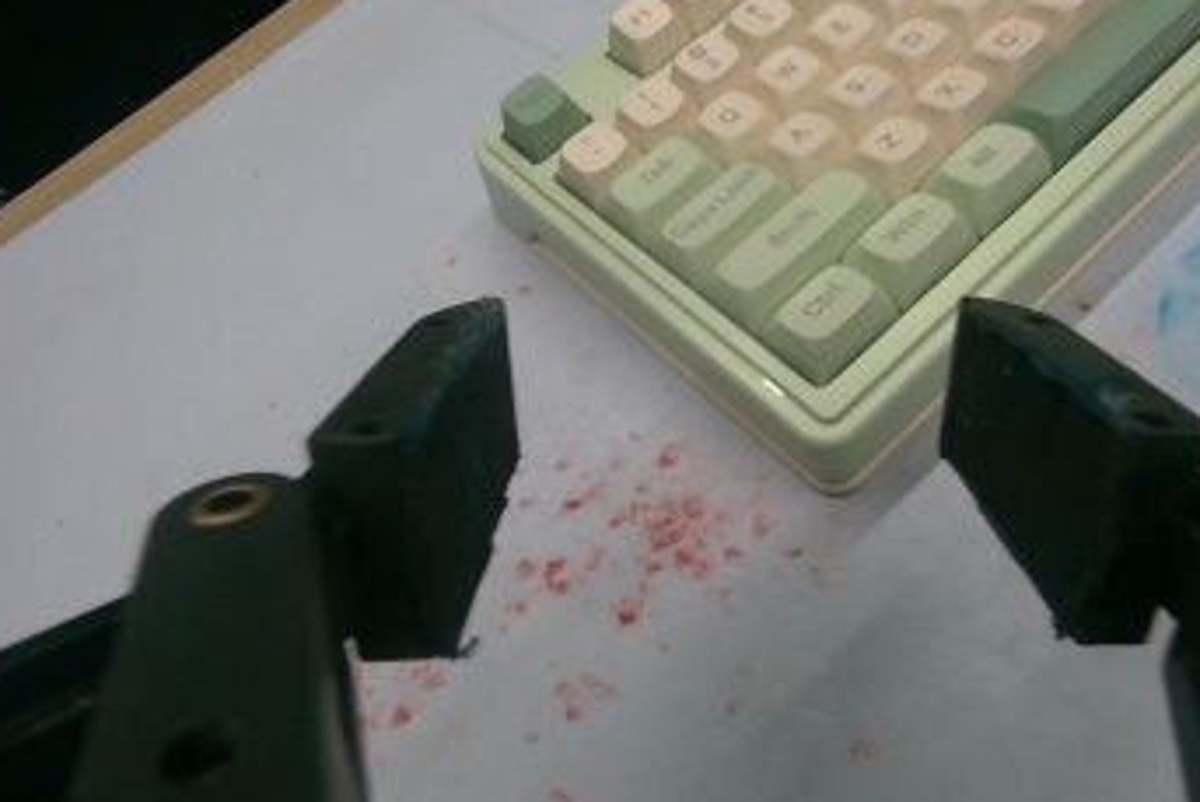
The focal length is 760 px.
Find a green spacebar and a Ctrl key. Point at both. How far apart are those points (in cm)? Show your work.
Green spacebar: at (1086, 85), depth ≈ 15.8 cm
Ctrl key: at (837, 309), depth ≈ 14.6 cm
Gap in the image plane ≈ 7.4 cm
Depth gap = 15.8 - 14.6 = 1.2 cm
Distance = √(gap in the image plane² + depth gap²) = √(7.4² + 1.2²) = 7.5 cm
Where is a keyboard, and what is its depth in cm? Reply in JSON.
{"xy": [823, 155], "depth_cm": 17.0}
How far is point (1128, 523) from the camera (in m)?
0.076
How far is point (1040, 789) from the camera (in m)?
0.122
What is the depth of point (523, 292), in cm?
21.7
